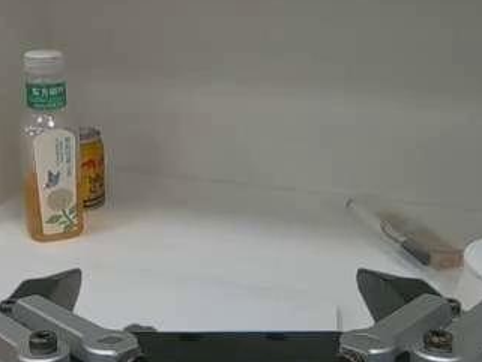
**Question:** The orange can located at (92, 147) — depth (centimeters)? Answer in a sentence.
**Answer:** The orange can located at (92, 147) has a depth from the camera of 69.7 cm.

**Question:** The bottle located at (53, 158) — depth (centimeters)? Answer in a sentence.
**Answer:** The bottle located at (53, 158) has a depth from the camera of 61.2 cm.

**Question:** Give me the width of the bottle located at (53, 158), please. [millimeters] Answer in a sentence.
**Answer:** The estimated width of the bottle located at (53, 158) is 53 mm.

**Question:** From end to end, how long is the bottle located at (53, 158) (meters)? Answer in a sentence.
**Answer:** Lengthwise, the bottle located at (53, 158) comes in at around 0.202 m.

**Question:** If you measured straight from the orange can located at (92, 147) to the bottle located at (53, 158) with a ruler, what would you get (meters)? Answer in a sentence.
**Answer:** Taking depth into account, the orange can located at (92, 147) and the bottle located at (53, 158) are 0.090 m apart.

